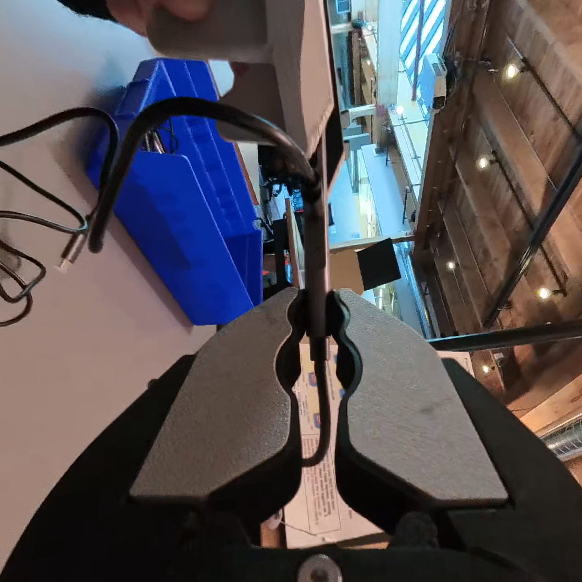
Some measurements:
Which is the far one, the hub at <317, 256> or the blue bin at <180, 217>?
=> My answer is the blue bin.
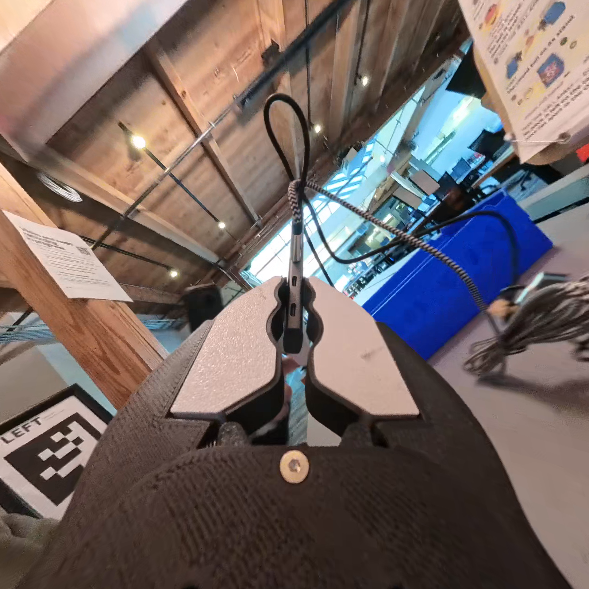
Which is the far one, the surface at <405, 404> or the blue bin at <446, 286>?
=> My answer is the blue bin at <446, 286>.
